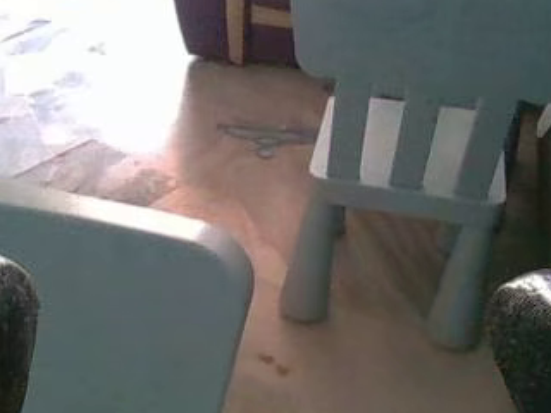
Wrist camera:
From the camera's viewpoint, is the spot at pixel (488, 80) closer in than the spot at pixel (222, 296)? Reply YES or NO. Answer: NO.
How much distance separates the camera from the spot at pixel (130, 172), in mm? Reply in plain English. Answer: The spot at pixel (130, 172) sits about 1573mm away.
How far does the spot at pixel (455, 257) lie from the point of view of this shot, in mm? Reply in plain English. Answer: Approximately 1123mm.
